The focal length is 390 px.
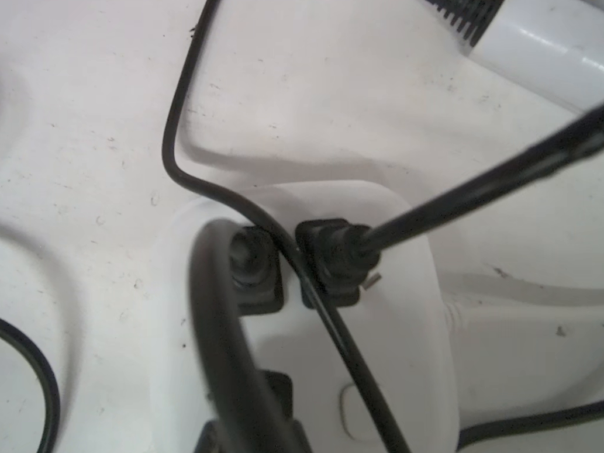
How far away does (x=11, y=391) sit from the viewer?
142 millimetres

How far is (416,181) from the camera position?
0.573ft

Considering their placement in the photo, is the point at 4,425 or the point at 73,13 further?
the point at 73,13

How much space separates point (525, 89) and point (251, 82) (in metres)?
0.123

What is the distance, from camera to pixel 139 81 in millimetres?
172

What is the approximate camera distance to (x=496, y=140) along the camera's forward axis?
0.182 meters

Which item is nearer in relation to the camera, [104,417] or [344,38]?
[104,417]

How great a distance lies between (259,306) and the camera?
0.379 feet

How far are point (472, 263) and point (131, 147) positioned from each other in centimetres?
15.0

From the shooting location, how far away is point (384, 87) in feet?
0.598

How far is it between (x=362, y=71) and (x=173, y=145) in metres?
0.091

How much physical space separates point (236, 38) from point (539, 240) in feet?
0.506

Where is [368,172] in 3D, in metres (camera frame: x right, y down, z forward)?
(0.027, -0.022, 0.173)

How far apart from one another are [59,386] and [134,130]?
10.3cm

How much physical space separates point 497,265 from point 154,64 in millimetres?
169

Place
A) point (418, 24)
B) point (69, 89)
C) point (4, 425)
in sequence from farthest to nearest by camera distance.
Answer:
point (418, 24)
point (69, 89)
point (4, 425)

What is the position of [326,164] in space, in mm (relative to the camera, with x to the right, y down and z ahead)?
(10, -25, 172)

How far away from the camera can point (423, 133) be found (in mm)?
179

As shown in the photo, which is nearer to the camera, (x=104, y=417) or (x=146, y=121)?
(x=104, y=417)

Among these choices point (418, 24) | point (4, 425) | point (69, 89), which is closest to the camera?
point (4, 425)

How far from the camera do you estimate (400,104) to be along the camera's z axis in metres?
0.181

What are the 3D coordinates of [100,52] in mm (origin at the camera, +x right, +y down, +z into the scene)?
(-95, -77, 174)

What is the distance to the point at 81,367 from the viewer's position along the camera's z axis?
0.480ft
